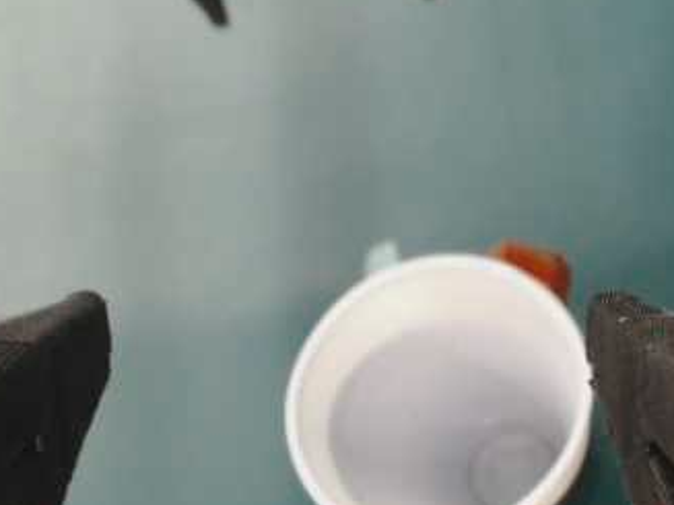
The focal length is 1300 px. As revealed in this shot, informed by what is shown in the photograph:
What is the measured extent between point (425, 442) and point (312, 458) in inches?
2.33

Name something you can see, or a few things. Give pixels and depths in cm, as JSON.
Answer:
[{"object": "cup", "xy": [442, 411], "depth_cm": 38.6}]

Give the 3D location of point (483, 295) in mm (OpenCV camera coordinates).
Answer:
(39, 12, 346)

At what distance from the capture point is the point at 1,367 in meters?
0.10

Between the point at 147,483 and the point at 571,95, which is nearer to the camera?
the point at 147,483

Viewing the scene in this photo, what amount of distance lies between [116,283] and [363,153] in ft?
0.32

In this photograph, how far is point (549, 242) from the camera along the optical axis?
0.44 m

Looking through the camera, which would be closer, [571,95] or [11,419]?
[11,419]

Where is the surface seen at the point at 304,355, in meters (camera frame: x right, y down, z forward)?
(-0.009, 0.028, 0.348)

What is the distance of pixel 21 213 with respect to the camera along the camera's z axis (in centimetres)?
47.0

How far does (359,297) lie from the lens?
34.8 cm

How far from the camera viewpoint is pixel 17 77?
19.63 inches

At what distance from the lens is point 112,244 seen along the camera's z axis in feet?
1.51

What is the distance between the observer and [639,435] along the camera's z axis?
10.7 centimetres

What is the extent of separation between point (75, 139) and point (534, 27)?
0.574ft

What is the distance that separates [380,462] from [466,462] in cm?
4.1

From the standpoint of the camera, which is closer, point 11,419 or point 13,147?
point 11,419

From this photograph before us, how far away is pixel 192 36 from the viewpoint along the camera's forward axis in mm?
499
